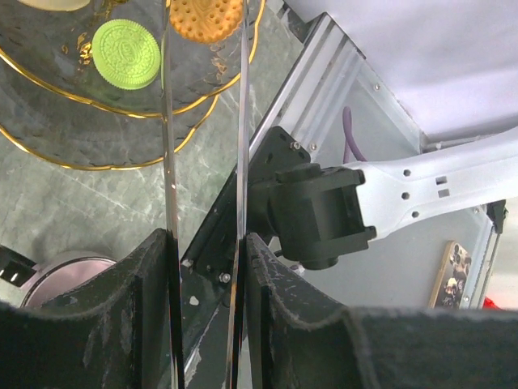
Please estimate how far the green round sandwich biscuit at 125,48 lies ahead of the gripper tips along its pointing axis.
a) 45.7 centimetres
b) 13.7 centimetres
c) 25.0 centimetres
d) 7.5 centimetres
b)
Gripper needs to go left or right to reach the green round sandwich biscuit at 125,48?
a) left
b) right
a)
